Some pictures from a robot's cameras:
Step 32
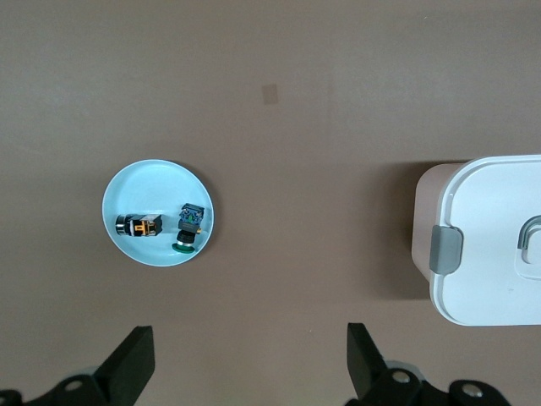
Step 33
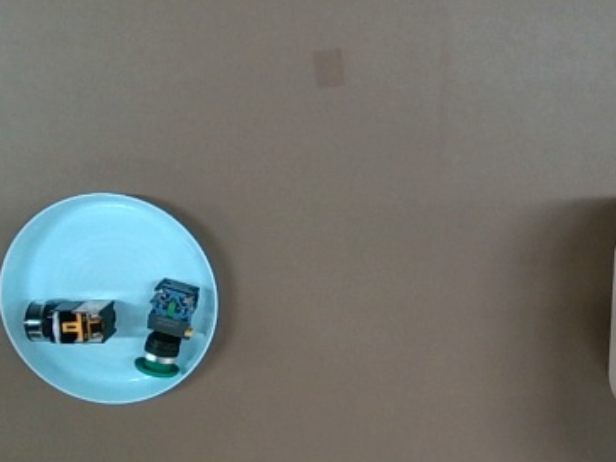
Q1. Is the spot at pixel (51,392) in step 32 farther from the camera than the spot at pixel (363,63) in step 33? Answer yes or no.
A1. No.

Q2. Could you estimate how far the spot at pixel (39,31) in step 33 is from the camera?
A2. Roughly 545mm.

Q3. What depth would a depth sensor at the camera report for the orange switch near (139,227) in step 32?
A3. Roughly 531mm.

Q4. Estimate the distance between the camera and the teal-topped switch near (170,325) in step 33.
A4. Roughly 551mm.

